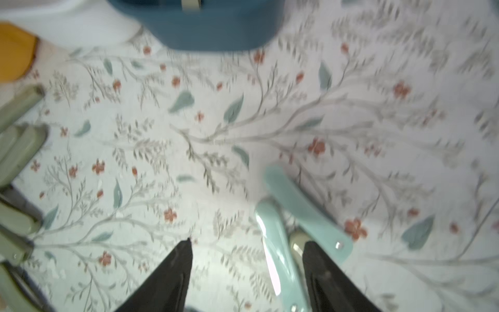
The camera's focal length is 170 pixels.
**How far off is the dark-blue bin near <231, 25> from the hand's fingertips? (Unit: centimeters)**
15.4 cm

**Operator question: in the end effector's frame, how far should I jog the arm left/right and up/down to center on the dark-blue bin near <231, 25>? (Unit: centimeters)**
left: 1.4 cm / up: 11.1 cm

